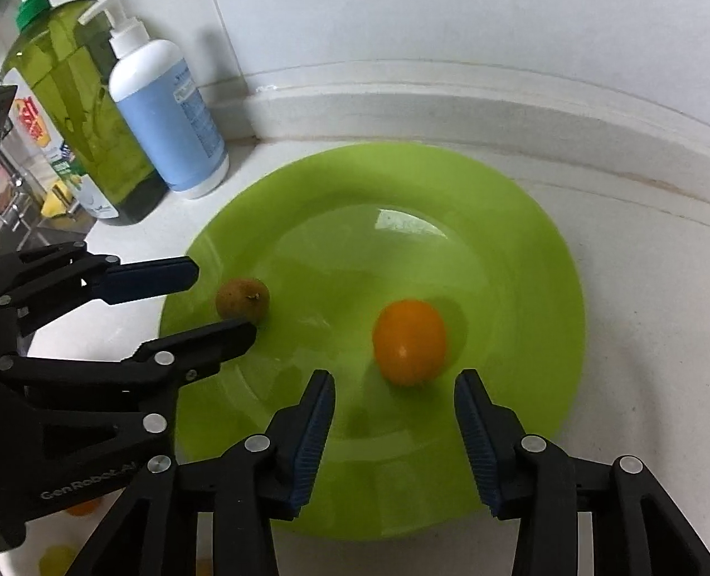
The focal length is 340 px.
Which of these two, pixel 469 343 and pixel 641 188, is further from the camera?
pixel 641 188

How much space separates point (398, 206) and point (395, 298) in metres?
0.061

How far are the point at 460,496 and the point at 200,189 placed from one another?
26.9 cm

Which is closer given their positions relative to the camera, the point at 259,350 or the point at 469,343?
the point at 469,343

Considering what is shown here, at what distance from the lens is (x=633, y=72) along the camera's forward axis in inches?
5.24

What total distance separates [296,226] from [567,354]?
0.540 feet

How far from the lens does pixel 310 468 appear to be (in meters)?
0.080

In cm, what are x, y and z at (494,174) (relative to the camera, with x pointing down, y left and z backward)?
(-6.6, -8.0, -17.9)

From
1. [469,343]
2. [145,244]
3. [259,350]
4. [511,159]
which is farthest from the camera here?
[145,244]

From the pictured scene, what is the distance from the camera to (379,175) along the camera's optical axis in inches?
8.06

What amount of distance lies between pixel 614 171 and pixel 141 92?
33.7cm

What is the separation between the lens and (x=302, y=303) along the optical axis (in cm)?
17.9

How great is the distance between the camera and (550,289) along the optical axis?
140 millimetres

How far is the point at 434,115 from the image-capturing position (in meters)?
0.216

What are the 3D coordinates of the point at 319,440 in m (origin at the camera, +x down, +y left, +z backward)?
(0.043, 0.011, -0.091)

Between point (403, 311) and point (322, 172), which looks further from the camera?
point (322, 172)

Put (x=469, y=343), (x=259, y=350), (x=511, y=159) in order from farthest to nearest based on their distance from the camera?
(x=511, y=159) → (x=259, y=350) → (x=469, y=343)

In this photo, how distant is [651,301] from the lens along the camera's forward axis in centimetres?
14.0

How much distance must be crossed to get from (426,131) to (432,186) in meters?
0.067

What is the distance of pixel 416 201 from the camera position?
0.195 meters

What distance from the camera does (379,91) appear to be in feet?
0.704

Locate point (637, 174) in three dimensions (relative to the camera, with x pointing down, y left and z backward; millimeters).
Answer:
(-86, -206, -180)

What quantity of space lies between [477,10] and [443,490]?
253 mm
